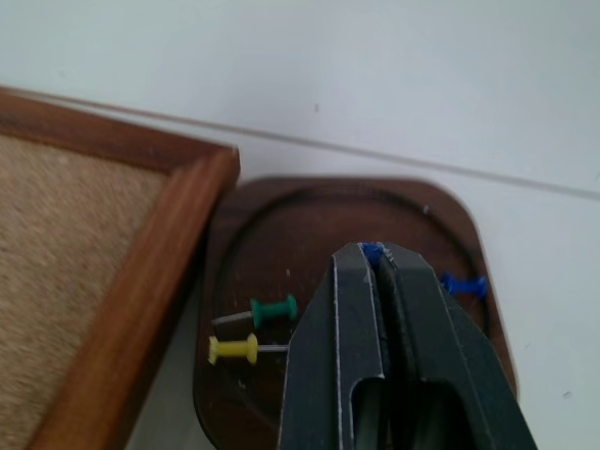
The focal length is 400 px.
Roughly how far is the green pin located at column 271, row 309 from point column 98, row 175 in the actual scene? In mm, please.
77 millimeters.
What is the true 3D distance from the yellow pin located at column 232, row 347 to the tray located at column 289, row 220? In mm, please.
46 millimeters.
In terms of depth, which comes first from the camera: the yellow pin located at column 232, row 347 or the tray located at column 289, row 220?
The yellow pin.
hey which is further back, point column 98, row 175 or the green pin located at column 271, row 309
Point column 98, row 175.
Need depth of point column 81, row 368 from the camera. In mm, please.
104 millimeters.
